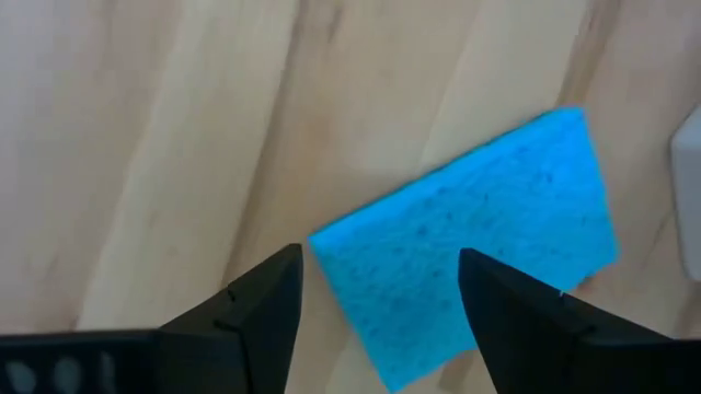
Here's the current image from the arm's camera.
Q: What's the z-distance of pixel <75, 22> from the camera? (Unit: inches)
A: 3.8
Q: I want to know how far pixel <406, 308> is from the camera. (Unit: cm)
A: 12.1
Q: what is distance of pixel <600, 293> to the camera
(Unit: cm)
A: 15.1
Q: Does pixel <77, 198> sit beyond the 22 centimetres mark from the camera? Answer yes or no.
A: No
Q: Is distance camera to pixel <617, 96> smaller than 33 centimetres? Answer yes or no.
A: Yes
